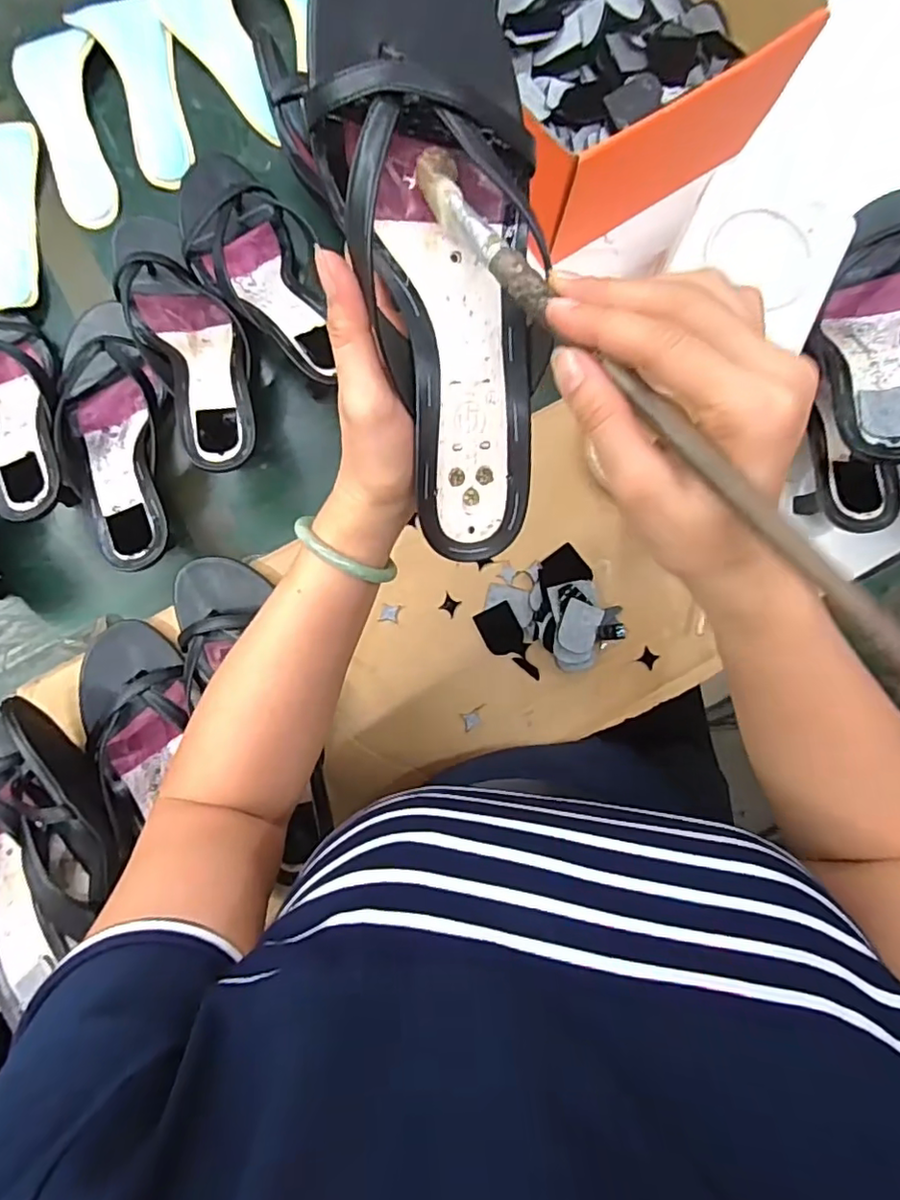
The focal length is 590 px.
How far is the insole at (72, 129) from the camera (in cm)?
51.7
